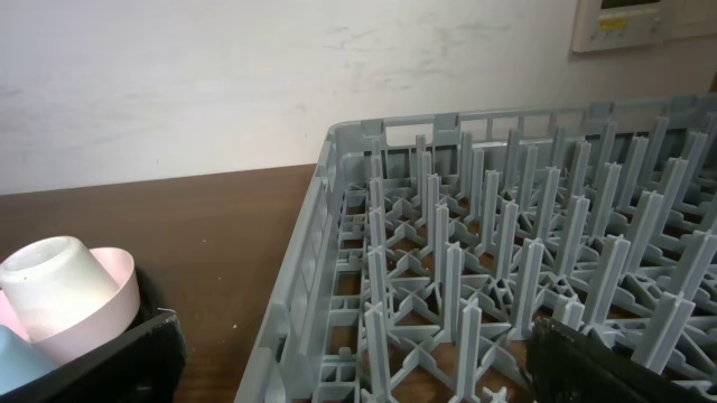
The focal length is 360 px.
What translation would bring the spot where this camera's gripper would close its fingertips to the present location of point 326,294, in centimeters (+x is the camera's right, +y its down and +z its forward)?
(-2.3, 4.3, 20.4)

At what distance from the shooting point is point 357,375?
0.801ft

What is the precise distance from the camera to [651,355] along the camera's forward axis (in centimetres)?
20.5

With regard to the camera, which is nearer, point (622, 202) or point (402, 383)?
point (402, 383)

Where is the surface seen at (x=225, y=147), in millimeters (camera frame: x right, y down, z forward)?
(-220, -90, 618)

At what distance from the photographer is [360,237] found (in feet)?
1.325

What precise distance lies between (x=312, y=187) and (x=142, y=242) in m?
0.290

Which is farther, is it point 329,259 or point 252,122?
point 252,122

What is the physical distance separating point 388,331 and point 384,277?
0.051 metres

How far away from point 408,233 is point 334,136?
158mm

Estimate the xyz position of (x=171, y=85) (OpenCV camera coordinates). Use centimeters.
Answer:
(-28.7, -18.0, 56.7)

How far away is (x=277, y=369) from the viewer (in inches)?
7.11

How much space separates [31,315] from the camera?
0.289 meters

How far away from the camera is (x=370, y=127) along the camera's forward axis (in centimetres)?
47.6

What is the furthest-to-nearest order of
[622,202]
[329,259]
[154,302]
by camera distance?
[622,202] → [154,302] → [329,259]

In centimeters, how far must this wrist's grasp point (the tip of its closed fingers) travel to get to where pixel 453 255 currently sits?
18.0

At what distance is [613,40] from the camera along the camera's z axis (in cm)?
52.3

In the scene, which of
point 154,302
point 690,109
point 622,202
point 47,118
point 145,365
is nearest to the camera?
point 145,365

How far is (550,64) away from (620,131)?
0.162 metres

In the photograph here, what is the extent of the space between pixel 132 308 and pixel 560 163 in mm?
484

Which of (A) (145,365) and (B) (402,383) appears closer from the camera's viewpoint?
(A) (145,365)

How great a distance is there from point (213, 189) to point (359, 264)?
0.329 m

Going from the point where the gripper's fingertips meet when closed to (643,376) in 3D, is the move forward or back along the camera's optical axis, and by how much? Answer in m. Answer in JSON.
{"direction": "back", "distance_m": 0.032}

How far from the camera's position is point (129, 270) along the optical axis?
33.6 centimetres

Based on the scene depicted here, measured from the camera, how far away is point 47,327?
0.966 ft

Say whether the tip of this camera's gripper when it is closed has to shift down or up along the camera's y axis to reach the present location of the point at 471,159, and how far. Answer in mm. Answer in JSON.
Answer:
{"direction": "up", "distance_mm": 86}

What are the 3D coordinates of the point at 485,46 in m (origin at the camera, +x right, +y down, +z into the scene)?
(0.193, -0.228, 0.536)
